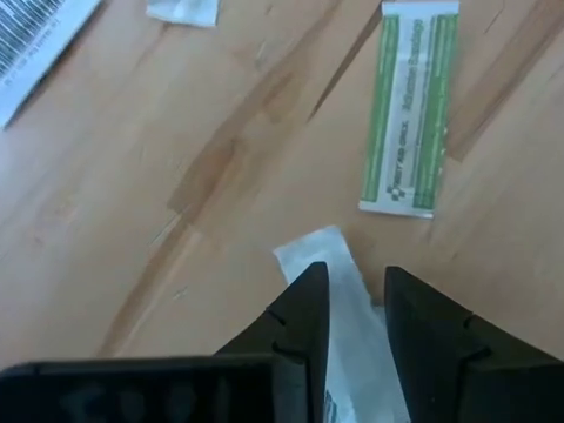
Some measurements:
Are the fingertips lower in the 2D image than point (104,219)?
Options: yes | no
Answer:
yes
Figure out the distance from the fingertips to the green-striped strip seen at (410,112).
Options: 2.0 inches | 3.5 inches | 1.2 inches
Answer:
2.0 inches
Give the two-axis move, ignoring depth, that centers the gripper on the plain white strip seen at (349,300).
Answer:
0.1 inches to the left and 0.3 inches down
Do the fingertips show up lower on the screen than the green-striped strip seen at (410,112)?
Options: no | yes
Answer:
yes
